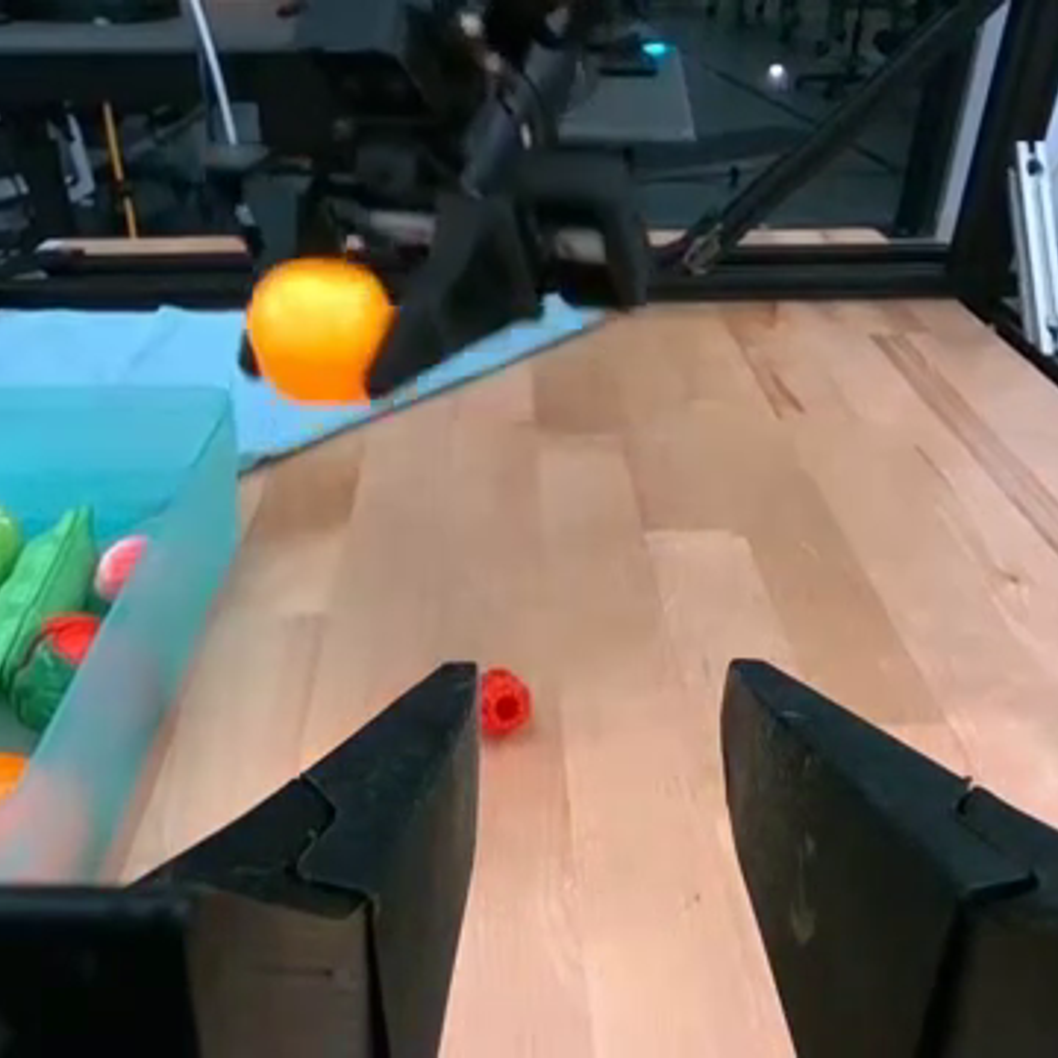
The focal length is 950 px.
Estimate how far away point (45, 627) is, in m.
0.324
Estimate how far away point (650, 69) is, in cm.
118.7
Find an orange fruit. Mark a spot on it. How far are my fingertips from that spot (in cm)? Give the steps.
Where the fingertips would meet: pixel (608, 705), depth ≈ 11.0 cm
Orange fruit: pixel (318, 318), depth ≈ 31.9 cm
Forward = object depth - fingertip depth = 31.9 - 11.0 = 20.9 cm
Right of the fingertips ≈ -7.8 cm
Down from the fingertips ≈ -9.3 cm
Straight-line distance = √(forward² + right² + down²) = √(20.9² + (-7.8)² + (-9.3)²) = 24.2 cm
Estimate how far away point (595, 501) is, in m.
0.475
